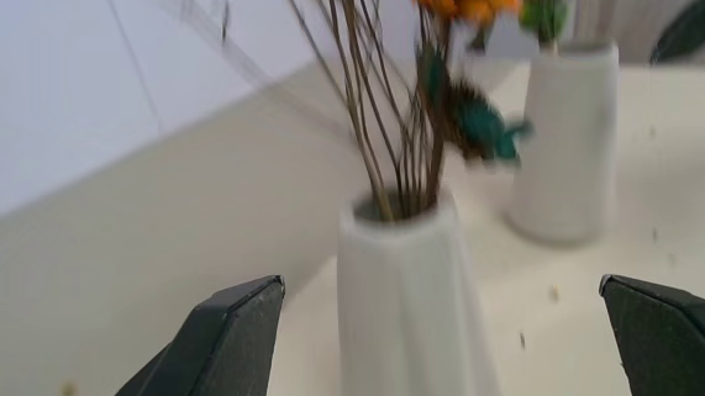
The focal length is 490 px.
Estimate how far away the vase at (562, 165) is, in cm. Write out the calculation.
Actual size ≈ 13.9 cm
Edges: (560, 242), (566, 45)
Size in the image = √((566 − 560)² + (242 − 45)²) = 197 px
Depth = focal length × actual size ÷ size in the image = 490 × 13.9 ÷ 197 = 34.6 cm
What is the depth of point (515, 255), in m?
0.379
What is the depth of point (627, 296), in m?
0.094
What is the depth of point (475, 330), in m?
0.183
